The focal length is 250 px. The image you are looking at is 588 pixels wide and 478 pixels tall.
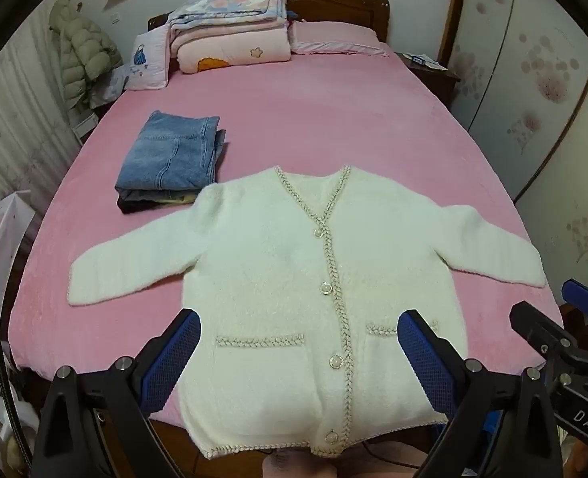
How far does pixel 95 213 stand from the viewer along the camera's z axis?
0.58m

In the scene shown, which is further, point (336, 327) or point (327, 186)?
point (327, 186)

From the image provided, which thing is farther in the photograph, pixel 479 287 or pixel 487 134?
pixel 487 134

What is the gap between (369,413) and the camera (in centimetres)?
31.3

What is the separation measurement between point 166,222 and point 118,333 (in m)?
0.28

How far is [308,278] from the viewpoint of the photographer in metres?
0.45

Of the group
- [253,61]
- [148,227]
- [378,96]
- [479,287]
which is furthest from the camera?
[253,61]

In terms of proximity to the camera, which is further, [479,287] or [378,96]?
[378,96]

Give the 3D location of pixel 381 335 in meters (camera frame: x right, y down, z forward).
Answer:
(0.147, 0.162, 0.374)

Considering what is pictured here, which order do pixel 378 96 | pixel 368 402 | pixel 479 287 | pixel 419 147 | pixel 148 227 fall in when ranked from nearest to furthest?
pixel 368 402
pixel 479 287
pixel 148 227
pixel 419 147
pixel 378 96

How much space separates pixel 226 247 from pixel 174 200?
214 millimetres

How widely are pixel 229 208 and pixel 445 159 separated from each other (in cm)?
67.3

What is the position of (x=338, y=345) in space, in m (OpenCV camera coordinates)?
(0.071, 0.170, 0.364)

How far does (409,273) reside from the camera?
0.45 meters

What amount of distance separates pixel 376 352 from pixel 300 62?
4.472 feet

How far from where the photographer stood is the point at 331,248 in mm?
489

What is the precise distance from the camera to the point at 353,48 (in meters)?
1.17

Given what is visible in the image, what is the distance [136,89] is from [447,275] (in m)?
1.70

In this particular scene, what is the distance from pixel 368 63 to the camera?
1.11 m

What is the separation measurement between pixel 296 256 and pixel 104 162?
830mm

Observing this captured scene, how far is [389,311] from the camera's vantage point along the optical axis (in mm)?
403

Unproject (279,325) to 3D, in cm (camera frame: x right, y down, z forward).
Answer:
(-2.5, 14.6, 39.8)

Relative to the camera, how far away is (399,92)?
0.91m
